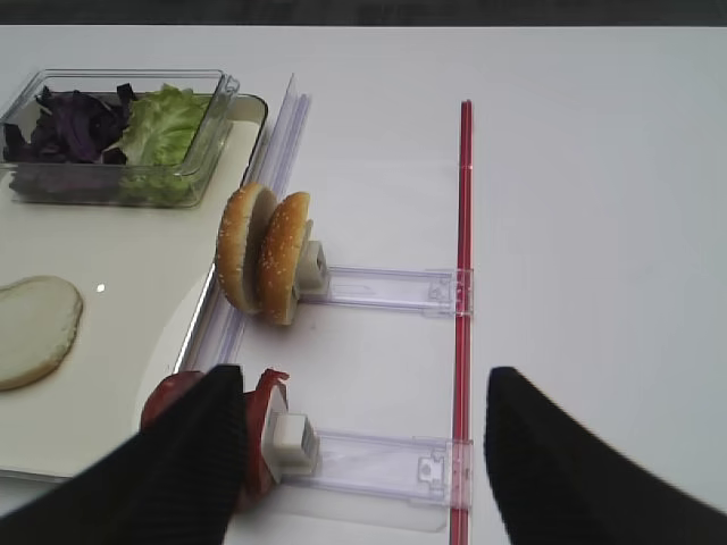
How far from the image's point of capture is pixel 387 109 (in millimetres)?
550

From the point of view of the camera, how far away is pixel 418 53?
23.84 inches

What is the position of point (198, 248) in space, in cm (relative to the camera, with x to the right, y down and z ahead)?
(-13.7, -0.6, 45.2)

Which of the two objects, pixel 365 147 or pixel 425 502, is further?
pixel 365 147

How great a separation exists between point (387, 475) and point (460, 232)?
198 millimetres

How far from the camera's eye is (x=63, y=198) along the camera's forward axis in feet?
1.602

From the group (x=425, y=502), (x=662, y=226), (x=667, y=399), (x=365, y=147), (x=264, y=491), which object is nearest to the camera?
(x=264, y=491)

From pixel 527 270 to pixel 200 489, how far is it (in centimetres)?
36.2

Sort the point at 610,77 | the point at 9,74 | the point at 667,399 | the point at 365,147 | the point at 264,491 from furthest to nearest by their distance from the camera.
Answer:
1. the point at 9,74
2. the point at 610,77
3. the point at 365,147
4. the point at 667,399
5. the point at 264,491

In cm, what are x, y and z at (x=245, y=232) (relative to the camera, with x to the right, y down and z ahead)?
(-7.5, -1.4, 34.2)

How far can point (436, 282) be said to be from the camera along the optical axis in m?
0.418

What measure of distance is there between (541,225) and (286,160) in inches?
9.17

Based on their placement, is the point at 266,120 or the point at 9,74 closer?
the point at 266,120

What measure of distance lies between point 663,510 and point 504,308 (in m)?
0.339

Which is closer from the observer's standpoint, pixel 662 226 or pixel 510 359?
pixel 510 359

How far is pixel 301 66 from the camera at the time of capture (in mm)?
605

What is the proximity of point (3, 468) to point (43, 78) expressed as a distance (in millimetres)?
378

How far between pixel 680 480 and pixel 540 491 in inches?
11.68

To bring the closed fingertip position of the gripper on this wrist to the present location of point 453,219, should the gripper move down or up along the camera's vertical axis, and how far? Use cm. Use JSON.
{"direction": "up", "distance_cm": 6.2}

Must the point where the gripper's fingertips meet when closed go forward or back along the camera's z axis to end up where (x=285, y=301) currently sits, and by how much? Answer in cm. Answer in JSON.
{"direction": "forward", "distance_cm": 23.0}

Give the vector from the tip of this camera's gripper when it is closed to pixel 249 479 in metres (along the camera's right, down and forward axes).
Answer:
(-0.061, 0.085, 0.173)

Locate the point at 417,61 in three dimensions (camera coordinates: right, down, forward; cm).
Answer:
(5.4, -20.8, 59.7)

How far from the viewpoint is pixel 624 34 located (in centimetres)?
60.3

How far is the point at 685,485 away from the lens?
321 millimetres

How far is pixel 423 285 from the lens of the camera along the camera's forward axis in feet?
1.368

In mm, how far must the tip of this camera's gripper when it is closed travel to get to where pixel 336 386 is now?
258

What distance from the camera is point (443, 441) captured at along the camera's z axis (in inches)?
13.56
